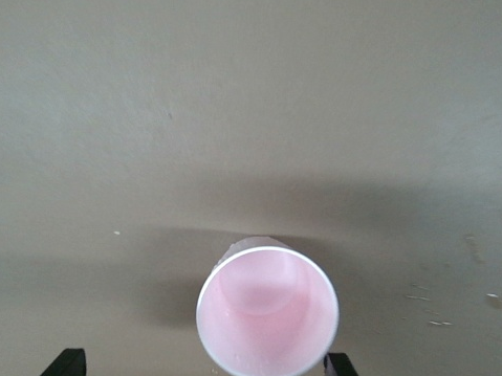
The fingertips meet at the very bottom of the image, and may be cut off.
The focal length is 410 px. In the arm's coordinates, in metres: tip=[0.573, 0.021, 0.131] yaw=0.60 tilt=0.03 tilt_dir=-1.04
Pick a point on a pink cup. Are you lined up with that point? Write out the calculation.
Pink cup: pixel (266, 311)
Spot straight below the gripper: (218, 284)
Gap right in the picture ≈ 0.036 m
Gap up in the picture ≈ -0.022 m
Picture right, in the arm's axes = (cos(yaw), sin(yaw)) = (cos(0.60), sin(0.60)) = (0.825, 0.565)
Picture up, in the arm's axes = (-sin(yaw), cos(yaw)) = (-0.565, 0.825)
Move = gap right * picture right + gap up * picture up = 0.036 * (0.825, 0.565) + (-0.022) * (-0.565, 0.825) = (0.042, 0.002) m
New position = tip + move = (0.573, 0.021) + (0.042, 0.002) = (0.615, 0.023) m
Length of the move = sqrt(0.042^2 + 0.002^2) = 0.042 m
Lined up (within 0.02 m)? 0.042 >= 0.02, so no
